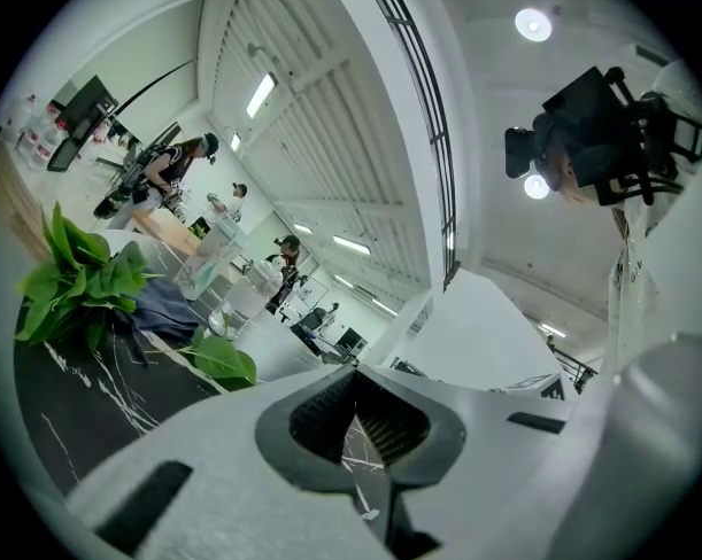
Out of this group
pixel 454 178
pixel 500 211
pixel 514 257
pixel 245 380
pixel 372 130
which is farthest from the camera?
pixel 514 257

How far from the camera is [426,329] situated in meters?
3.343

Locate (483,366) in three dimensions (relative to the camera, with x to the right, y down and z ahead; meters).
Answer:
(2.383, 1.570, 2.480)

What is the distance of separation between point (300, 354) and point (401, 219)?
7.659 ft

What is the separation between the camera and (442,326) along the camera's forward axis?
10.620 feet

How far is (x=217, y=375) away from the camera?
0.191 m

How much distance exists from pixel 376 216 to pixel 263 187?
447.7 cm

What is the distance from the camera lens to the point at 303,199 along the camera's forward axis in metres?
4.172

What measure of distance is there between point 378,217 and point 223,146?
16.640ft

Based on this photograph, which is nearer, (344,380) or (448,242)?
(344,380)

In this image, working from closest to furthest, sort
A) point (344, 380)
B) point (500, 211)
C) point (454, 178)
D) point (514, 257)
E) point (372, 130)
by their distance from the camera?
1. point (344, 380)
2. point (372, 130)
3. point (454, 178)
4. point (500, 211)
5. point (514, 257)

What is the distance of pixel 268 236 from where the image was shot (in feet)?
18.380

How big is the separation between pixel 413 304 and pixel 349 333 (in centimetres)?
141.1

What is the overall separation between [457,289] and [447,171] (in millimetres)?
2515

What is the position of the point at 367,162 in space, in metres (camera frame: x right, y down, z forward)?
(0.211, -1.582, 2.063)

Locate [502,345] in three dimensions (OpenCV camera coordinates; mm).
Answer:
(2831, 1235, 2500)

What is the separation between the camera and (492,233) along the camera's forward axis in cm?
356.7

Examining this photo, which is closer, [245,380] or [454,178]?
[245,380]

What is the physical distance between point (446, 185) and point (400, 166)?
4.219 ft

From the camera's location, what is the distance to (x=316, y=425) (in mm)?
67

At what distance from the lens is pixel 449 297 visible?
354.0cm

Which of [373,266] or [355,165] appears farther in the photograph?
[373,266]

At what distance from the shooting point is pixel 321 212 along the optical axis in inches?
161.96
